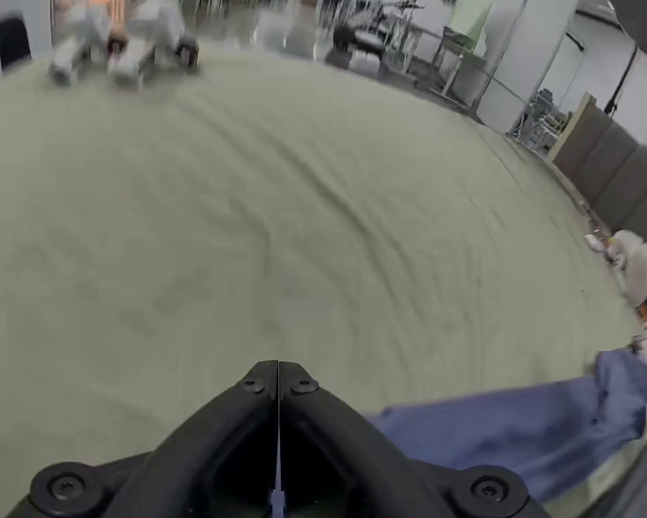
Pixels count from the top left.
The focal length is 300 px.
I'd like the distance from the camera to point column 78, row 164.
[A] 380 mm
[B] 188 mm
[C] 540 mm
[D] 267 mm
D
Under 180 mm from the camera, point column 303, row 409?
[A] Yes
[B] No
A
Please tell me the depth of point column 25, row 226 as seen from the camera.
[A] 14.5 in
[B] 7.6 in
B
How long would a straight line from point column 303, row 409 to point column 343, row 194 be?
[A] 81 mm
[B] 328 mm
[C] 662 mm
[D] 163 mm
B
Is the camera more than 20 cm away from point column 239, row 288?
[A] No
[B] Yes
B
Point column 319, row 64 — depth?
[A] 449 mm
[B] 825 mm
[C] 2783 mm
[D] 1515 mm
B
